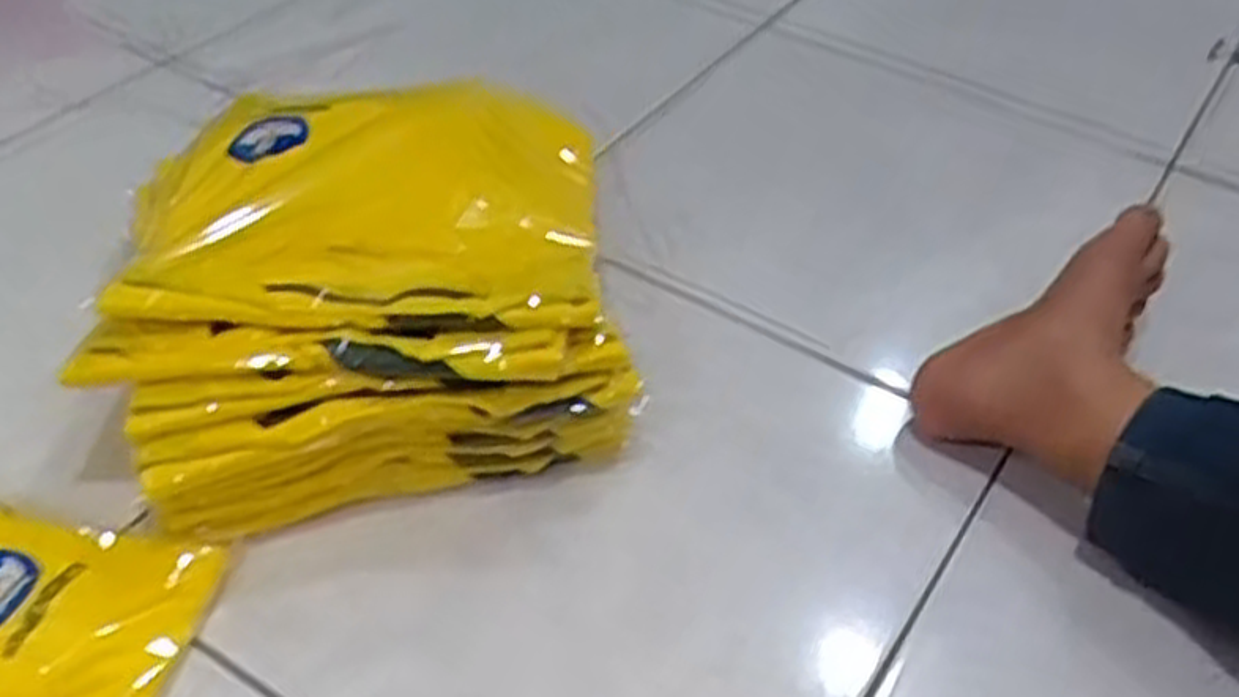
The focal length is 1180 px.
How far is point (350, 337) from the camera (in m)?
0.697
